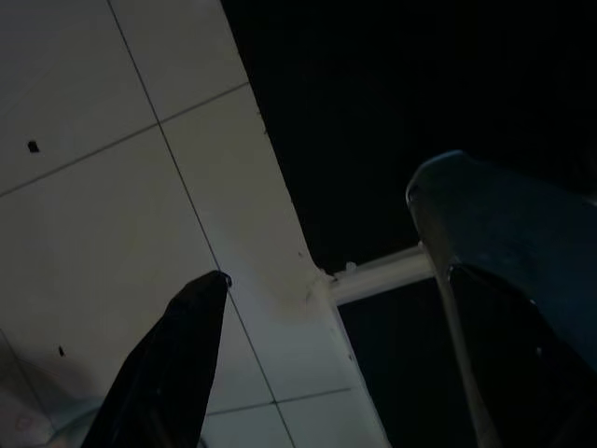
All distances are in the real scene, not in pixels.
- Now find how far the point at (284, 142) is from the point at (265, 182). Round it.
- 3 inches.
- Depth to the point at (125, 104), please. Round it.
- 23 inches.
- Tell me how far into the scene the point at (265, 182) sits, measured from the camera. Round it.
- 22 inches.
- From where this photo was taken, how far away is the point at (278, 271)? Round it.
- 23 inches.
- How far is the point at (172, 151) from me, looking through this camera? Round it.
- 23 inches.
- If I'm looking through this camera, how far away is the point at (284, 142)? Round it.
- 20 inches.
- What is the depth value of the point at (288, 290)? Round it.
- 23 inches.
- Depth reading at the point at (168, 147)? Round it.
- 23 inches.
